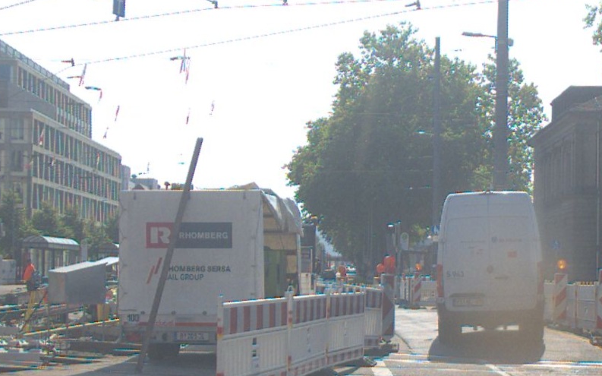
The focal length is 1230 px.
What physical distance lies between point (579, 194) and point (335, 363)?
53.2m

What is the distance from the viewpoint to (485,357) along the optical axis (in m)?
19.4

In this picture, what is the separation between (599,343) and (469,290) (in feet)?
8.03

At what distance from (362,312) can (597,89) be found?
193ft

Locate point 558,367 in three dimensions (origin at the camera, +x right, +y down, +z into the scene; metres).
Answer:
(3.79, 2.51, 17.80)

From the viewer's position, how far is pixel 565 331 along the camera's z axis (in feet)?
81.5

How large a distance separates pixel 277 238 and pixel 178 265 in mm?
4033

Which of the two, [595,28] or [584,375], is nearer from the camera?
[584,375]

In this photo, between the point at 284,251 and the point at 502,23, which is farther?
the point at 502,23

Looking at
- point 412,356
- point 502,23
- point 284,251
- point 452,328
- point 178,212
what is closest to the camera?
point 178,212

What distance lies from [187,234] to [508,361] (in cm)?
545

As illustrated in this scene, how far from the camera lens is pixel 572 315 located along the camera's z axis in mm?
28035

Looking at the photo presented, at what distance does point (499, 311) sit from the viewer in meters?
21.5

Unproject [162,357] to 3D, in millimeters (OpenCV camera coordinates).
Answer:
(-2125, 2493, 18958)

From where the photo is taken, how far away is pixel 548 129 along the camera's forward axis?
75374 millimetres

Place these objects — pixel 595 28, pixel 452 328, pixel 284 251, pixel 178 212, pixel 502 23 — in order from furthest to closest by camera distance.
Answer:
pixel 595 28, pixel 502 23, pixel 452 328, pixel 284 251, pixel 178 212

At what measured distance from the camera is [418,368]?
17.3 metres

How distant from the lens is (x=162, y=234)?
17301mm

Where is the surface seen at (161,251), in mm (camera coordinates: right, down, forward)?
(-1950, 853, 17303)

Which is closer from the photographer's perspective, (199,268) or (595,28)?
(199,268)

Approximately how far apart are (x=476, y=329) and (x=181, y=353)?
5.60 meters

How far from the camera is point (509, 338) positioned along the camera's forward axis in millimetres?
22057

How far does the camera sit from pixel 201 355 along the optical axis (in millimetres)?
20052
